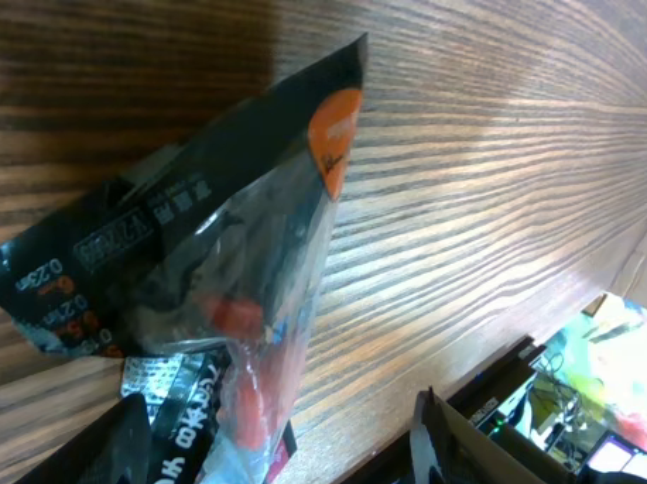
distance from fingertips to the snack bag at (171,268) (inches): 1.7
